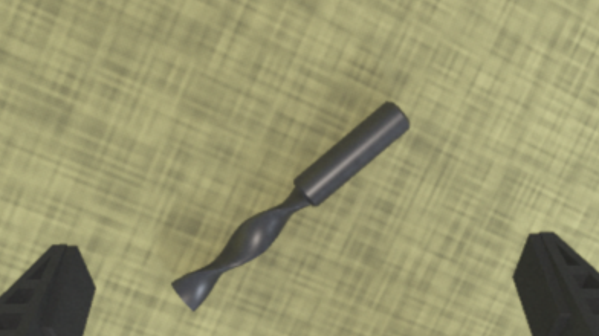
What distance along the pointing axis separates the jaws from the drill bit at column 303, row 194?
53 mm

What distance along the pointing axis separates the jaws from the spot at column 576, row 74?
96 mm

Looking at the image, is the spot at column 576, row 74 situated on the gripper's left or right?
Right

